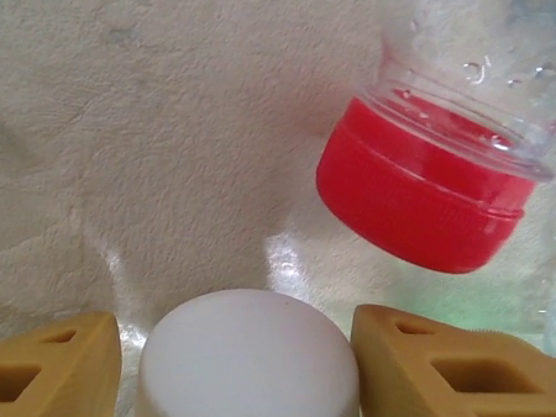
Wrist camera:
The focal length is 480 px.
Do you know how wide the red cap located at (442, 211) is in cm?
around 1.7 cm

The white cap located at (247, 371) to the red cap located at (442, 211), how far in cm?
around 3.9 cm

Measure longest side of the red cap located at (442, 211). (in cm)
around 3.0 cm

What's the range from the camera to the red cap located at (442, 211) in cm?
around 6.9 cm

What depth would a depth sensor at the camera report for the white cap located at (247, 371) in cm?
around 7.7 cm

